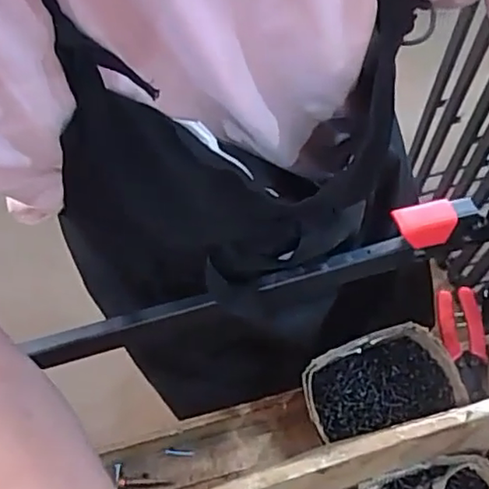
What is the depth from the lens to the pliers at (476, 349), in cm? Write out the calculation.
Edge pixels: (457, 288), (478, 400)
Real span across the view ≈ 13.8 cm
Span in the image = sqrt((478 - 457)^2 + (400 - 288)^2) = 114 px
Focal length ≈ 620 px
Distance = focal length * real span / span in the image = 620 * 13.8 / 114 = 75.1 cm
